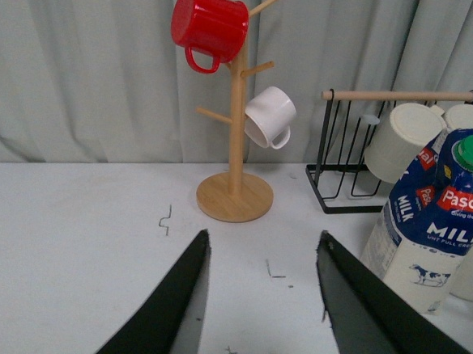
| the green cap horizontal offset from tool tip (cm; count right as positive) | 19.2 |
| fingertips to the cup near (209, 23) (cm) | 31.0 |
| the green cap depth (cm) | 26.6 |
